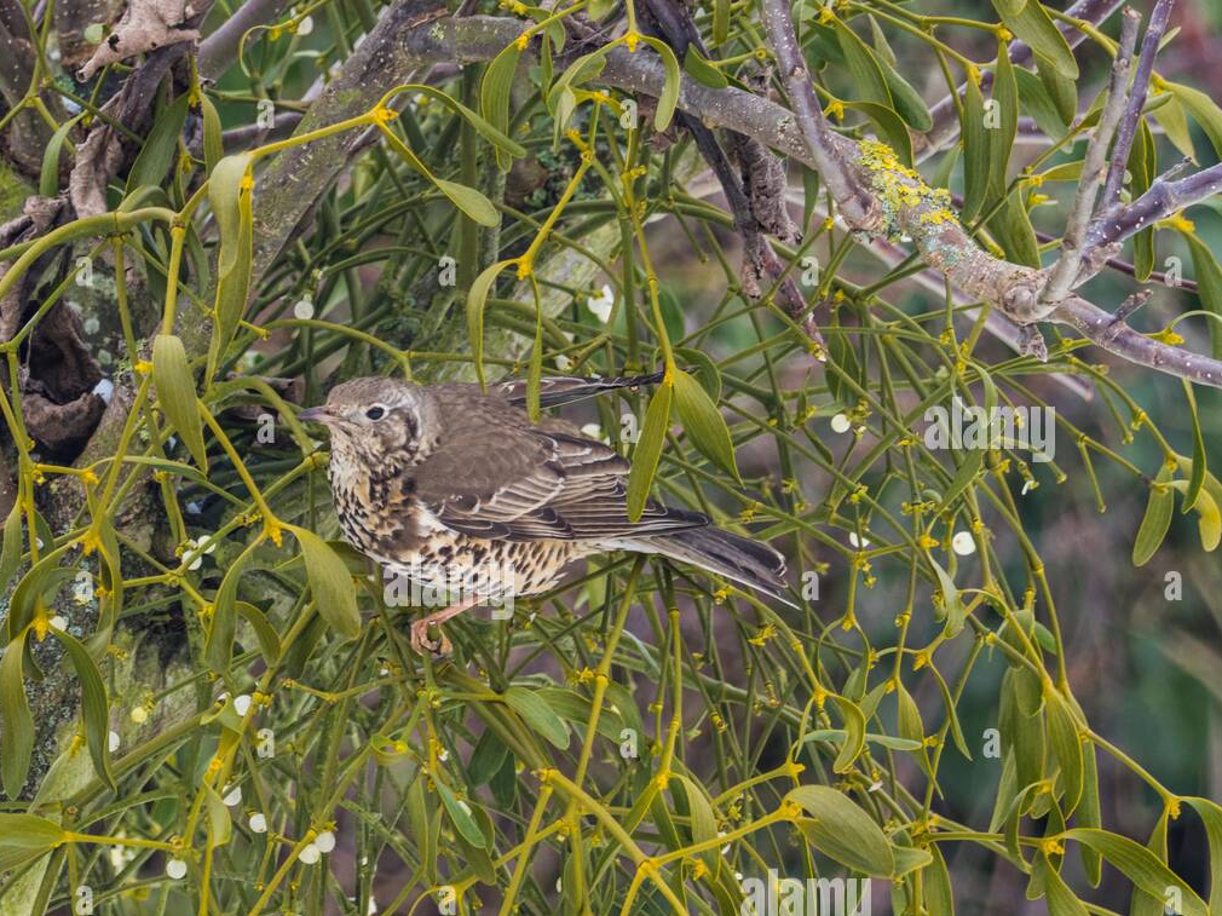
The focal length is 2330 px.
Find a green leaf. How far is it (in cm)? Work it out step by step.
Location: (230, 249)
Endpoints: (217, 370), (235, 153)
Size in the image = sqrt((235 - 217)^2 + (370 - 153)^2) = 218 px
Actual size ≈ 10.0 cm
Distance from the camera = focal length * actual size / size in the image = 2330 * 10.0 / 218 = 106.9 cm
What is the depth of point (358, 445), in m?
1.38
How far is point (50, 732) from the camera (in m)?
1.39
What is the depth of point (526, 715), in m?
1.22
